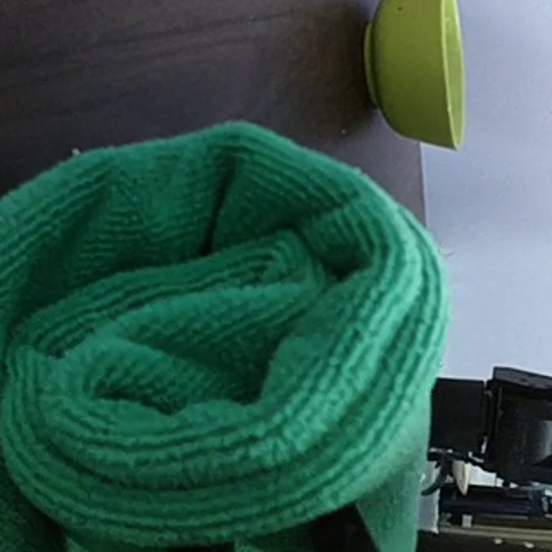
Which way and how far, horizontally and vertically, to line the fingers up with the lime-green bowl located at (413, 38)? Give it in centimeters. 7.6 cm to the right, 5.3 cm up.
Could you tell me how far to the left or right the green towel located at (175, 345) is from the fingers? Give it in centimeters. 1.3 cm to the left.
